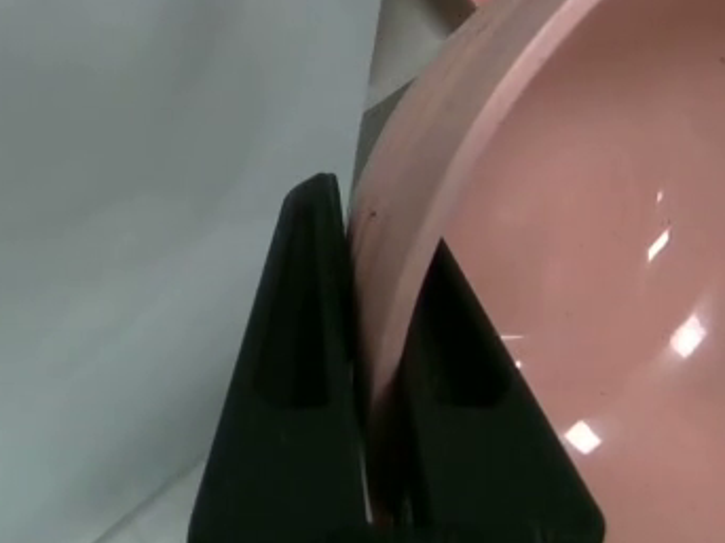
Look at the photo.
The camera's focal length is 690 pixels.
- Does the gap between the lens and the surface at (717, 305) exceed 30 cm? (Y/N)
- N
